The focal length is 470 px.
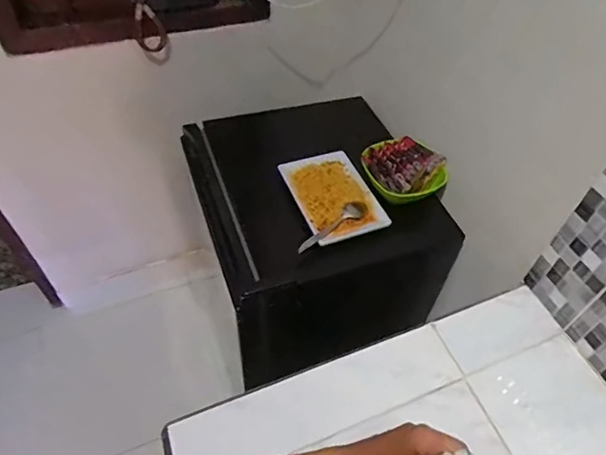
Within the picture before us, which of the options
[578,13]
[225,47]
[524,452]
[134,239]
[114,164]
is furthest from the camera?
[134,239]

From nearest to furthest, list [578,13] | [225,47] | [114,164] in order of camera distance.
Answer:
[578,13] < [225,47] < [114,164]

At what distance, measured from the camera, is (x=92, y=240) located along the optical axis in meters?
1.464

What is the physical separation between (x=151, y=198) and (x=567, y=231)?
1244 millimetres

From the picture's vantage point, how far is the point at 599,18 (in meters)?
0.881

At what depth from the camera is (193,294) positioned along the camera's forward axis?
5.936 feet

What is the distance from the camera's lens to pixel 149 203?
154.3 centimetres

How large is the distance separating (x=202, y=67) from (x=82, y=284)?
2.704 ft

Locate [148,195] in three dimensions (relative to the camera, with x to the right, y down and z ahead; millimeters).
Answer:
(-491, -101, 1527)

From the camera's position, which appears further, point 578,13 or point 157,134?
point 157,134

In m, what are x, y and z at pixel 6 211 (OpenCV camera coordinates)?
(-0.798, -0.044, 1.315)

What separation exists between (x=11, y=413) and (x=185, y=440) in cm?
142.5

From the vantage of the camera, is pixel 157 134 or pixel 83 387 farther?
pixel 83 387

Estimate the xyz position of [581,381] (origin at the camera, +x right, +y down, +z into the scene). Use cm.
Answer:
(40.1, 22.2, 65.0)

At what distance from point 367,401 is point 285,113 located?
682mm

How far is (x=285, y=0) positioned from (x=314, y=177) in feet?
1.742

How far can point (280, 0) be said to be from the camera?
1.151 meters

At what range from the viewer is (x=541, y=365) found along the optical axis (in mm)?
662

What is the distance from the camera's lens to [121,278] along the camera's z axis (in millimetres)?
1620

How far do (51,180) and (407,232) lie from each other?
3.108 ft

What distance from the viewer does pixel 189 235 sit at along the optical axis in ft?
5.580

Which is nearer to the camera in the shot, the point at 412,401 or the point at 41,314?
the point at 412,401

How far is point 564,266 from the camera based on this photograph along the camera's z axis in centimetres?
67.7
